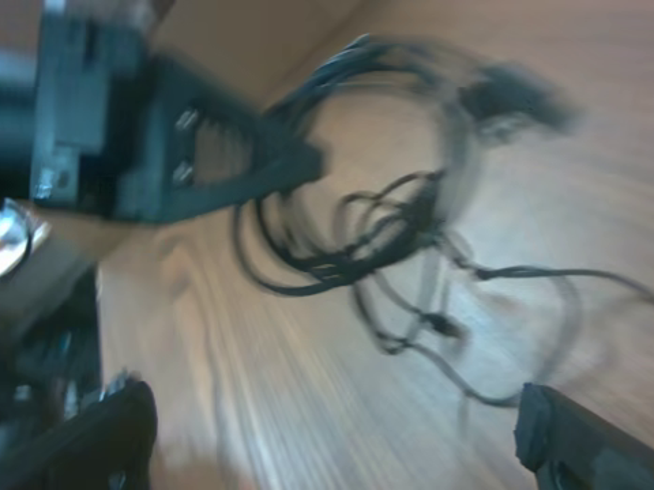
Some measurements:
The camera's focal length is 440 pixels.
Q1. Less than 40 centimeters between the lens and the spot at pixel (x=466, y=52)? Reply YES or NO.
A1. NO

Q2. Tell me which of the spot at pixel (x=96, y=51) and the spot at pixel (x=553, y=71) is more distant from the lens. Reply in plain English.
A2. I think the spot at pixel (x=553, y=71).

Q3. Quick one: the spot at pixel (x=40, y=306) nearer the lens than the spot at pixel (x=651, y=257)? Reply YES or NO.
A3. NO

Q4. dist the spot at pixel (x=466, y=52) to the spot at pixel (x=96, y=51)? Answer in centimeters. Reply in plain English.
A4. Approximately 52.8 centimeters.

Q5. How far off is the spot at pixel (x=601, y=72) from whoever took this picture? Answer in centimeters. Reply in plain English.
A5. Maybe 41.2 centimeters.

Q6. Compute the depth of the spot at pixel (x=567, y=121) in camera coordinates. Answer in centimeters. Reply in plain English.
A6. Estimated at 40.3 centimeters.

